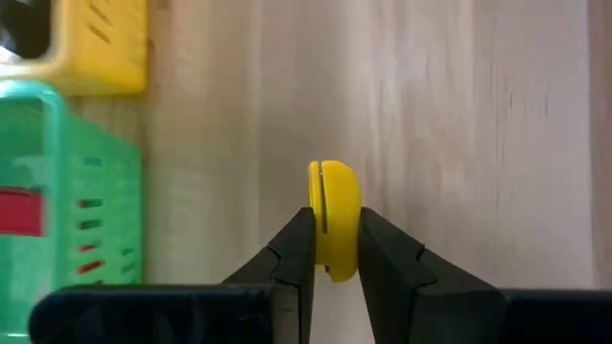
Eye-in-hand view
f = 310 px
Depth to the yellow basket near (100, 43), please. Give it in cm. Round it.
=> 11 centimetres
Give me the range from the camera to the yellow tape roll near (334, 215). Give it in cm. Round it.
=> 10 centimetres
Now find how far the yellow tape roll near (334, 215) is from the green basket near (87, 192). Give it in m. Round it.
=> 0.08 metres
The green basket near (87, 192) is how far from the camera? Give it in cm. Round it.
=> 10 centimetres
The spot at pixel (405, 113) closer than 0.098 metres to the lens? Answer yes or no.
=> No
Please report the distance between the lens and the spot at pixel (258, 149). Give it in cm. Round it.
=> 14 centimetres
